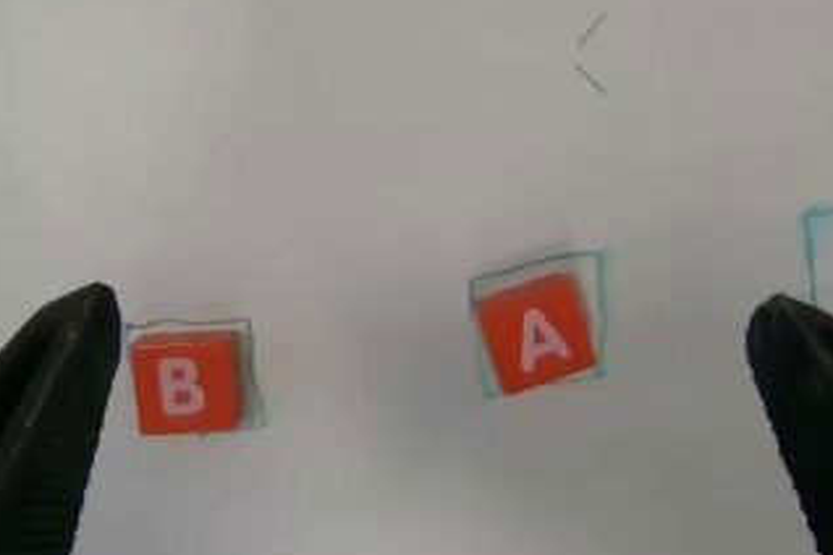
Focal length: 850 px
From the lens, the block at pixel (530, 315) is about 0.253 m away.
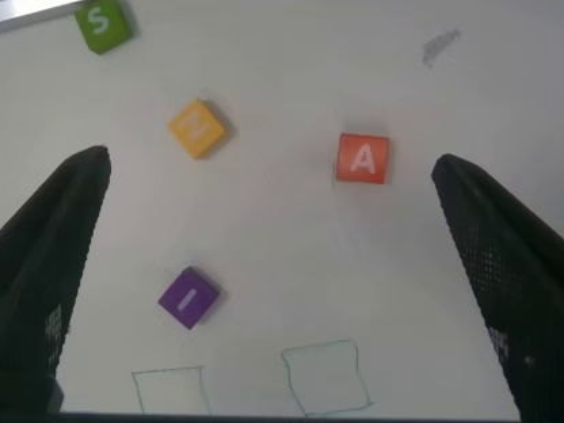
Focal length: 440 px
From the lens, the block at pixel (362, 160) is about 0.278 m away.
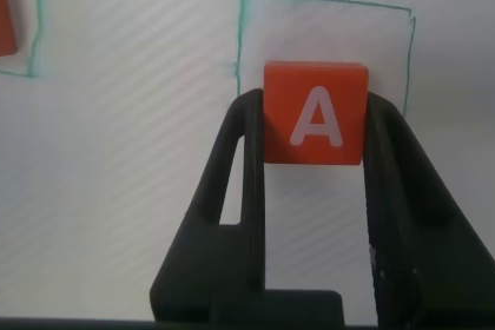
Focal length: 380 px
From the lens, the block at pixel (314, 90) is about 0.110 m away.
